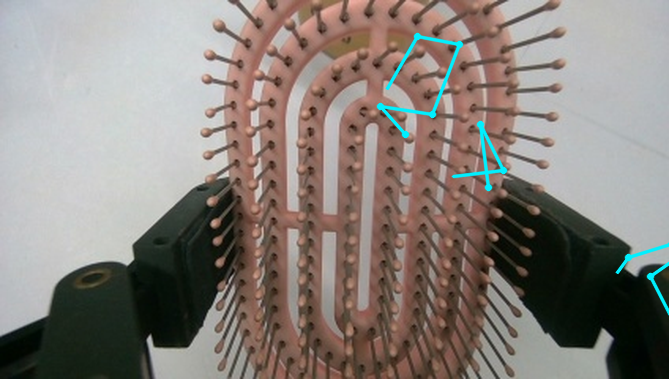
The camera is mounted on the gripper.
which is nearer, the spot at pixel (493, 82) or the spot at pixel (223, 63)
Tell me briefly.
The nearer one is the spot at pixel (493, 82).
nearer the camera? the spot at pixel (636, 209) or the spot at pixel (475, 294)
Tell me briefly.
The spot at pixel (475, 294) is closer.
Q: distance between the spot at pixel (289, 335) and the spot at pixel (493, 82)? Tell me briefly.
Around 78 millimeters.
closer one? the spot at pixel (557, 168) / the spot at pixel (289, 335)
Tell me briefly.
That would be the spot at pixel (289, 335).
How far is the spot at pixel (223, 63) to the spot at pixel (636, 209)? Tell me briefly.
Estimated: 273 millimeters.
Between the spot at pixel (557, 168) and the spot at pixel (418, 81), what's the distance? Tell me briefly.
About 176 millimeters apart.
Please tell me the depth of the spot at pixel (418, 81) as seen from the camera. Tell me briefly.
That's 75 millimeters.
